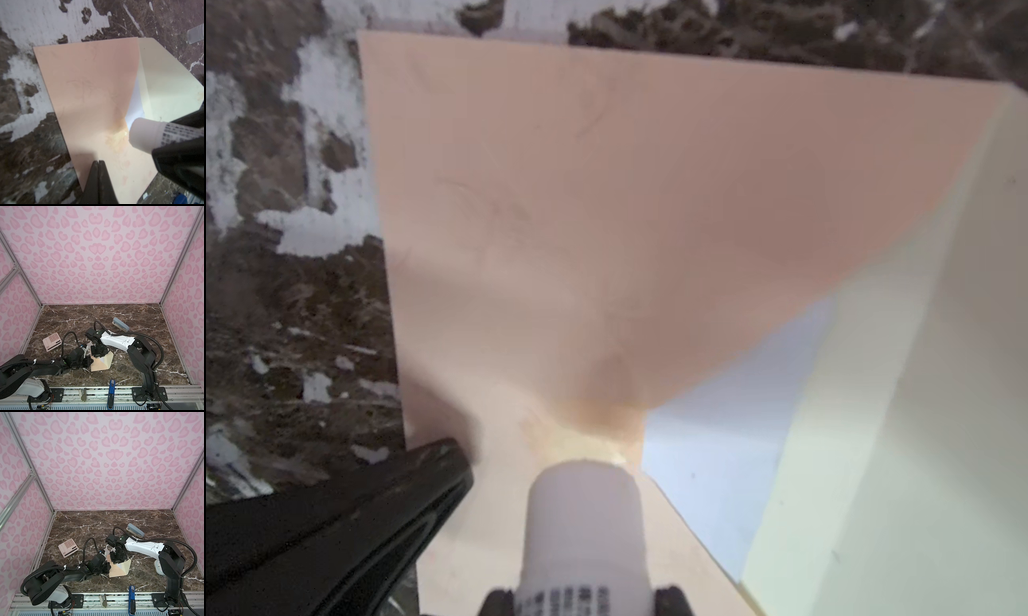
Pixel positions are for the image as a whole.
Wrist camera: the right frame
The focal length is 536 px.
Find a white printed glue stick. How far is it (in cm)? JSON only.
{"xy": [583, 549], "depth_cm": 8.9}
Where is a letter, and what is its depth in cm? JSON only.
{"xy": [729, 416], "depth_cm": 12.2}
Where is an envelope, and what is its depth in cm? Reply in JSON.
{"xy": [605, 218], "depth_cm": 10.8}
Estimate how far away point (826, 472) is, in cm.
12.4
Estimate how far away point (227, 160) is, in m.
0.12
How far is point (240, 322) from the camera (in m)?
0.14
